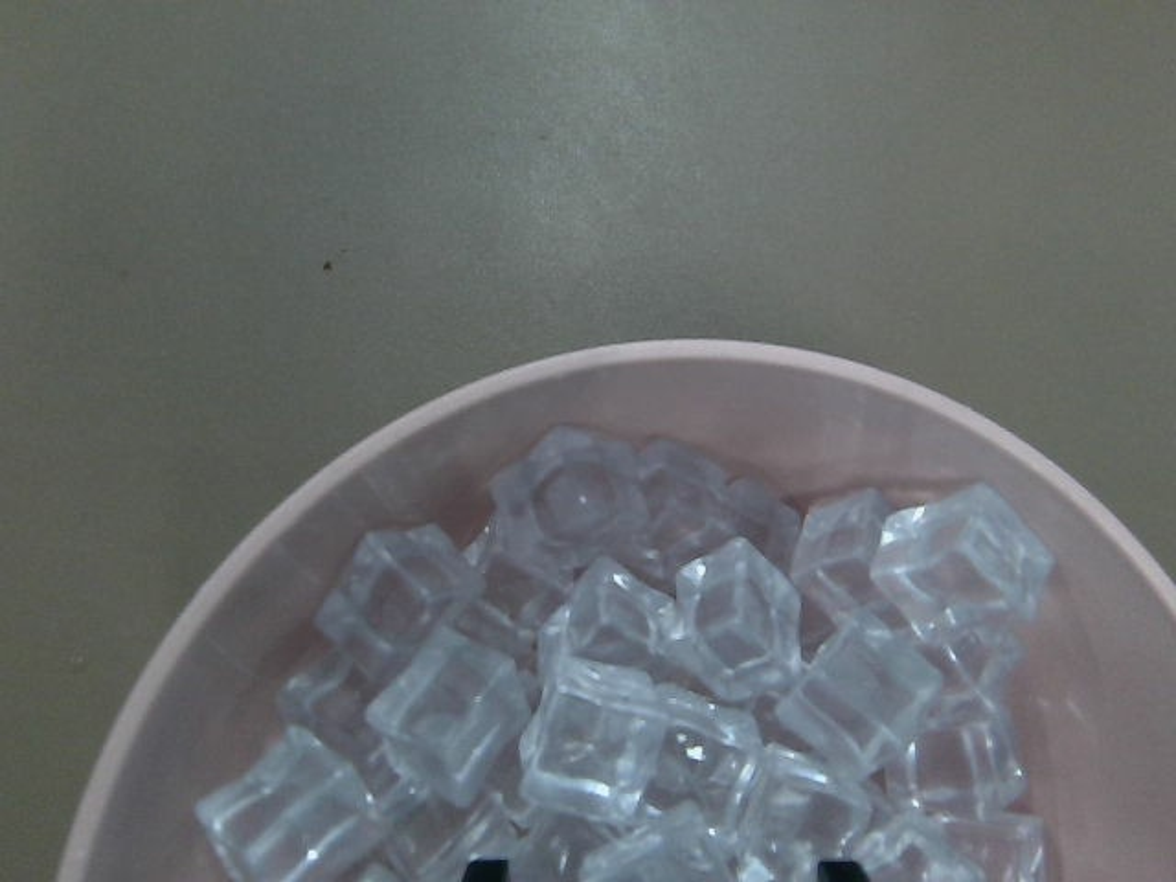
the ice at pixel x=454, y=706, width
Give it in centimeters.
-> 2.5 centimeters
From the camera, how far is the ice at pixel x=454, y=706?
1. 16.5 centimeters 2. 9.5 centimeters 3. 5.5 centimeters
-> 1
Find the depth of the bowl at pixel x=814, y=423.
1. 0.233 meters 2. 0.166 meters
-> 2
